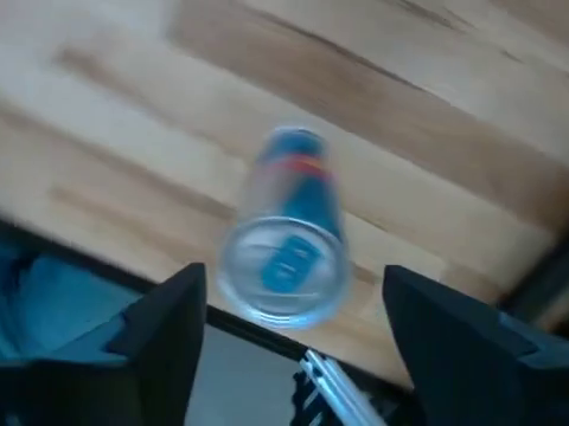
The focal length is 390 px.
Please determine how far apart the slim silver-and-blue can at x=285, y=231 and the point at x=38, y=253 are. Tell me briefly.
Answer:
roughly 0.273 m
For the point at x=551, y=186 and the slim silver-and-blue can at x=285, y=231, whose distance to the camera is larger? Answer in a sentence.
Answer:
The point at x=551, y=186 is more distant.
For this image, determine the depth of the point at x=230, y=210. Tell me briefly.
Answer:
Somewhere near 0.289 m.
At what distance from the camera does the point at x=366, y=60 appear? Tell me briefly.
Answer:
Somewhere near 0.238 m.
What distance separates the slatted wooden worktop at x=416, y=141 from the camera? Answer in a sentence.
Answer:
The camera is 0.257 m from the slatted wooden worktop at x=416, y=141.
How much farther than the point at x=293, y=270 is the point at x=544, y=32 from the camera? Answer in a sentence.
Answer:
The gap is 0.074 m.
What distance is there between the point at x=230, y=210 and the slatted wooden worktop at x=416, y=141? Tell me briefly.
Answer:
Looks like 0.139 m.
